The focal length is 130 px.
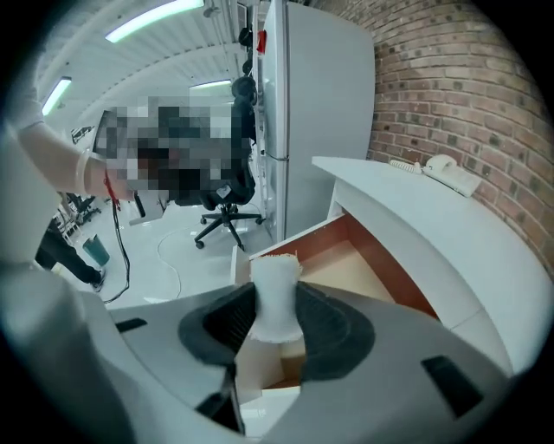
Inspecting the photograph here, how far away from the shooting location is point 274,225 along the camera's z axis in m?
0.87

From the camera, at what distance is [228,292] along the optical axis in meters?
0.09

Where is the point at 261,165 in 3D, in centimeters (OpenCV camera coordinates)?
(-11.7, -47.5, 107.0)

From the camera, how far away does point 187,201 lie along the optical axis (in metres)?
0.79

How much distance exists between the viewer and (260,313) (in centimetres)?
10.3

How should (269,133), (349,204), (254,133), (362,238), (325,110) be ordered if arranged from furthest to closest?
(254,133) → (269,133) → (325,110) → (362,238) → (349,204)

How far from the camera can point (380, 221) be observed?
0.17 metres

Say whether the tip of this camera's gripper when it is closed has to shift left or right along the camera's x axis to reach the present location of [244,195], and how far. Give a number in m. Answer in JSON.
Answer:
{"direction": "left", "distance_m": 0.212}

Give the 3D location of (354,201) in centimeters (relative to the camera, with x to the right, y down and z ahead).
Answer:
(14.6, -3.5, 22.0)

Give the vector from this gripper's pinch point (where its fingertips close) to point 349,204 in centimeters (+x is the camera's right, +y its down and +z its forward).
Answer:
(15.3, -8.6, 13.3)

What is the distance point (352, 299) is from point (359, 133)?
805 mm

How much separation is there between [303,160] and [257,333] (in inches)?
25.51

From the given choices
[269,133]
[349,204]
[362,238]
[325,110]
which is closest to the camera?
[349,204]

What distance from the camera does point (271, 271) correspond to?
0.11 m

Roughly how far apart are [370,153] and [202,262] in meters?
1.39

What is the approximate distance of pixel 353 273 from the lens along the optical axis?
281 mm

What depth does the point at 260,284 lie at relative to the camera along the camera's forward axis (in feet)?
0.35

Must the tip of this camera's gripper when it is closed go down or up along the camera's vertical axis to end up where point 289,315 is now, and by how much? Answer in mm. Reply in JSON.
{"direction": "down", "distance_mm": 32}

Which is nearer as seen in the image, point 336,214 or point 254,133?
point 336,214

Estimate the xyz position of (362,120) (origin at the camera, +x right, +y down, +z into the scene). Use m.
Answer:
(0.451, -0.518, 0.509)

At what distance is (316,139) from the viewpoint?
21.30 inches

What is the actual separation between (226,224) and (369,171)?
106.1cm

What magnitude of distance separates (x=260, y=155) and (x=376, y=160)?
84.6cm

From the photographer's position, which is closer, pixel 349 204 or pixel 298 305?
pixel 298 305

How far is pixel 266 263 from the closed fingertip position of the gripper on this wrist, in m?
0.02

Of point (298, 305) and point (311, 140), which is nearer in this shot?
point (298, 305)
